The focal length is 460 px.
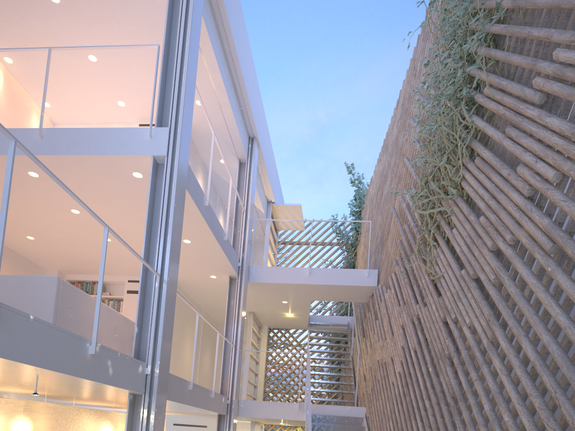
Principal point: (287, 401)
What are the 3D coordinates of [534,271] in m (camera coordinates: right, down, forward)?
(0.83, -0.43, 1.54)

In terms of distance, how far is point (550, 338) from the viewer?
4.35 feet

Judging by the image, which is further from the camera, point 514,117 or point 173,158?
point 173,158

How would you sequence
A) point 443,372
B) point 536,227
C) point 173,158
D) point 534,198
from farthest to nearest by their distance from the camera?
point 173,158 > point 443,372 > point 534,198 > point 536,227

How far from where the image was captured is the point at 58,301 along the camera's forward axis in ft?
7.27

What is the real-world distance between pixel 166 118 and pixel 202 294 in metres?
2.45

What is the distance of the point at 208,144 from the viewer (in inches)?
170

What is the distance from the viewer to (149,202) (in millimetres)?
2551

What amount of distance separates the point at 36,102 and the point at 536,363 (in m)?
4.52

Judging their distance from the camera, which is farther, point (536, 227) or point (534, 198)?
point (534, 198)

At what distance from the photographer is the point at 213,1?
312 cm

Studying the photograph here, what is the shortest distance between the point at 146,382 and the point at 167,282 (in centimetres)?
55

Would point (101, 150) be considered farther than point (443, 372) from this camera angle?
Yes

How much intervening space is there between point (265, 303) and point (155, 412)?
10.1 feet

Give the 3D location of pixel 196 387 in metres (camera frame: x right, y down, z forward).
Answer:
(-0.66, -0.10, 3.34)

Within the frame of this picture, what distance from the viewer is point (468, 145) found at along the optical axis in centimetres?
212

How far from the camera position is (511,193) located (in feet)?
5.31

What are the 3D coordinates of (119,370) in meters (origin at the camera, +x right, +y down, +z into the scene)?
(-0.79, -0.15, 2.17)

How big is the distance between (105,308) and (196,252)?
1.46 meters

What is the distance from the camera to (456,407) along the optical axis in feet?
6.74

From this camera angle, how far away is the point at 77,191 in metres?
3.02

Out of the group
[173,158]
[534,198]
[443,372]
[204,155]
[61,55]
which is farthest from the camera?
[204,155]

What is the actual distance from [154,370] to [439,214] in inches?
68.5
